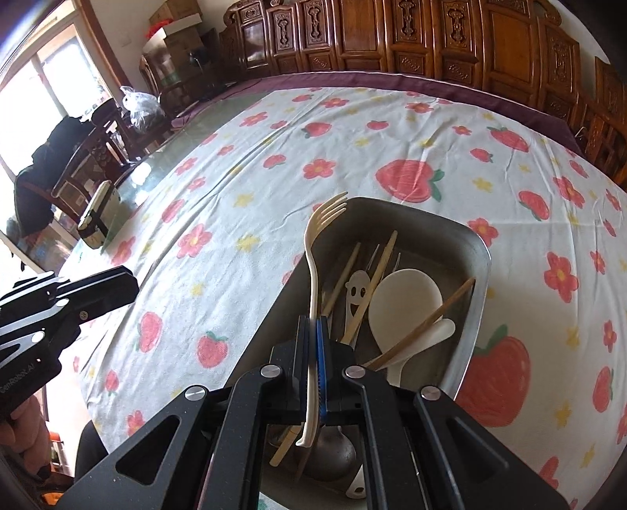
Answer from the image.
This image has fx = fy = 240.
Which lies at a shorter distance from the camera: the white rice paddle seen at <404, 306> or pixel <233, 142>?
the white rice paddle seen at <404, 306>
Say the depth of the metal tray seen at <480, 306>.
11.7cm
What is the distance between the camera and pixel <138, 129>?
112.3cm
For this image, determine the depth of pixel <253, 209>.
28.2cm
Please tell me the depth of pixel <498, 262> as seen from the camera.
17.5cm
